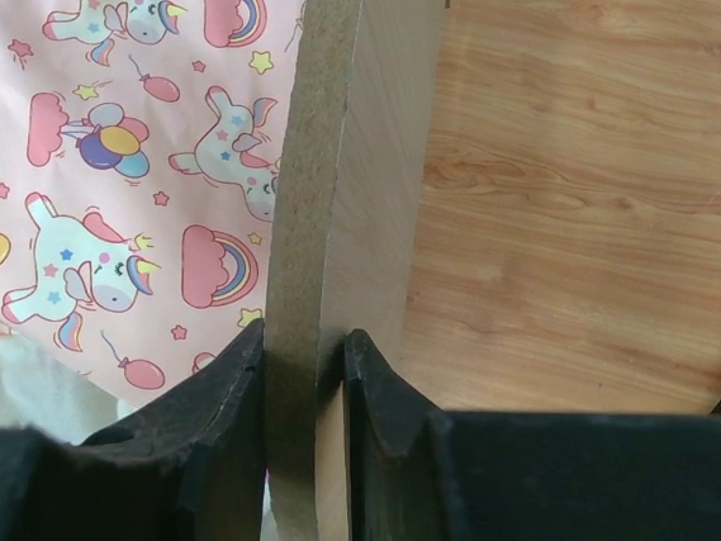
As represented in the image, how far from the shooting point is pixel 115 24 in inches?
9.73

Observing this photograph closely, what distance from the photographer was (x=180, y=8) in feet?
0.840

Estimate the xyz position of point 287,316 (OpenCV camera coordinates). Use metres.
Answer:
(-0.016, 0.010, 0.115)

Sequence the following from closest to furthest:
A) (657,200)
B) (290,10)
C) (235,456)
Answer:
(235,456), (290,10), (657,200)

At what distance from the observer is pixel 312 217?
112 millimetres

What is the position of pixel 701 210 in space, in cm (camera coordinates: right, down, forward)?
(26.2, -4.6, 43.2)

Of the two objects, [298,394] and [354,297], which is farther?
[354,297]

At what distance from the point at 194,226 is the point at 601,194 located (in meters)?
0.337

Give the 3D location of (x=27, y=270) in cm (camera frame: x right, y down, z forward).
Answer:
(-13.1, 0.0, 20.5)

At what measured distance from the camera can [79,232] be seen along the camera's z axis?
210 millimetres

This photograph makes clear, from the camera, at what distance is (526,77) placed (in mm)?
445

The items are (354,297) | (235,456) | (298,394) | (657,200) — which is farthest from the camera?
(657,200)

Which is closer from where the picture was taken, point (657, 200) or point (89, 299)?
point (89, 299)

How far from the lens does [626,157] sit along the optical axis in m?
0.437

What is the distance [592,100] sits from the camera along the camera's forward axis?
1.451 ft

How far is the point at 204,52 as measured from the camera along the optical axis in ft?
0.842

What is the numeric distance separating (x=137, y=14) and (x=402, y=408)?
0.800ft

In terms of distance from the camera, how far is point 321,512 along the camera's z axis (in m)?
0.124

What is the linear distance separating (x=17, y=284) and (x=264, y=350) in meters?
0.138

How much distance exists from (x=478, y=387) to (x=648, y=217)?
7.35 inches

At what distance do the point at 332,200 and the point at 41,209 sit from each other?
0.157 metres

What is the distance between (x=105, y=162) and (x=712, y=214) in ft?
1.420

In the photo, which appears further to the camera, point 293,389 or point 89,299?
point 89,299
